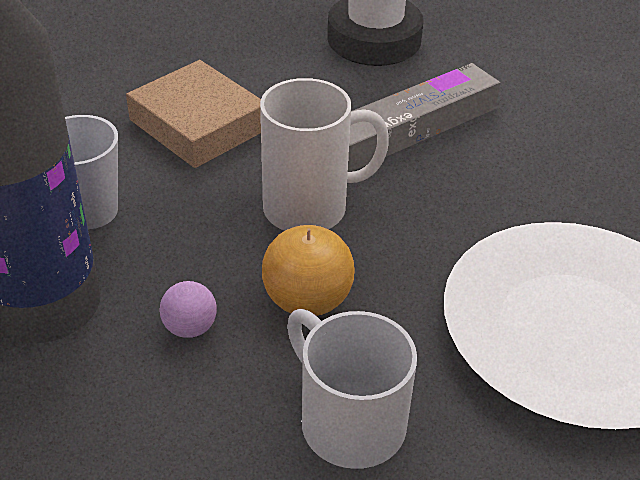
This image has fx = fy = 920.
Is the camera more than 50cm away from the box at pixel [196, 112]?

yep

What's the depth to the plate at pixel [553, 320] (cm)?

72.6cm

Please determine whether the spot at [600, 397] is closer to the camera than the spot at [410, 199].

yep

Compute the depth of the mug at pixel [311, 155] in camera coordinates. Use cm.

73.9cm

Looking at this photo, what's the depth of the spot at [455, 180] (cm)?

85.5cm

